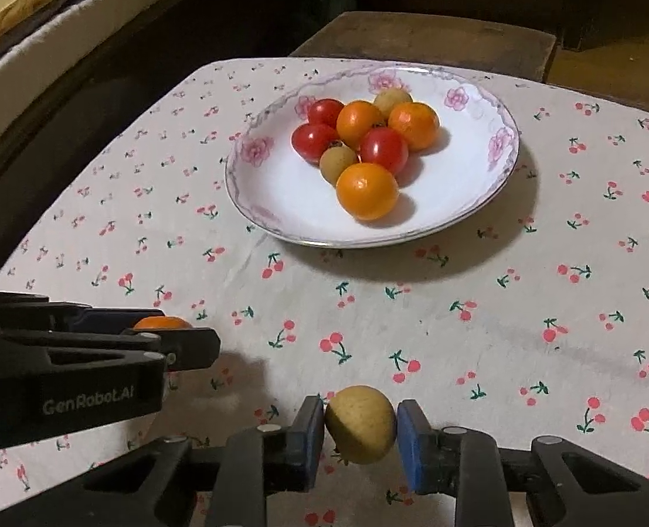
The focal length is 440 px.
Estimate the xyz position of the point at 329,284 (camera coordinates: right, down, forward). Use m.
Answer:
(0.003, 0.012, 0.246)

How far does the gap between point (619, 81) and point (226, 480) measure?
103.8cm

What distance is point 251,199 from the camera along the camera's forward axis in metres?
0.27

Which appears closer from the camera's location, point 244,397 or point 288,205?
point 244,397

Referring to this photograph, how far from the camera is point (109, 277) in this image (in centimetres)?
29.5

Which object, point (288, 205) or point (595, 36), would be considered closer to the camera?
point (288, 205)

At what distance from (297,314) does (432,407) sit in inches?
3.55

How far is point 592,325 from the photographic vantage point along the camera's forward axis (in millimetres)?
192

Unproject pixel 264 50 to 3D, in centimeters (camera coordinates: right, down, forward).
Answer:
(-11.5, -39.5, 73.3)

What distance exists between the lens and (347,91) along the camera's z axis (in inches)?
12.91

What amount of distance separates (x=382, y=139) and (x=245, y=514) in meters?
0.24

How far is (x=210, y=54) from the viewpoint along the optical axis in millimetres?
611

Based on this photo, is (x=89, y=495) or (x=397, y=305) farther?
(x=397, y=305)

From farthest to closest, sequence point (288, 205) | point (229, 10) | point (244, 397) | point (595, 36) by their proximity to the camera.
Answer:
point (595, 36)
point (229, 10)
point (288, 205)
point (244, 397)

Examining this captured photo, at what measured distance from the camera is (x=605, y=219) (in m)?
0.23

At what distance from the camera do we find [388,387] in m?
0.20

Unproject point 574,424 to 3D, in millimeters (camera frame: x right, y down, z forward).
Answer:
(115, 72, 166)

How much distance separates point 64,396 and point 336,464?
12.9cm

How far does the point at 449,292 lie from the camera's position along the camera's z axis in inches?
8.86

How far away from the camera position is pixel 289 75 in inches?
16.14

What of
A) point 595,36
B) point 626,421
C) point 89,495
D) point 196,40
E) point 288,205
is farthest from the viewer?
point 595,36

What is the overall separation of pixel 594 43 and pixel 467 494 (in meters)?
1.17

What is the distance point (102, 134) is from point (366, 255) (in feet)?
1.28
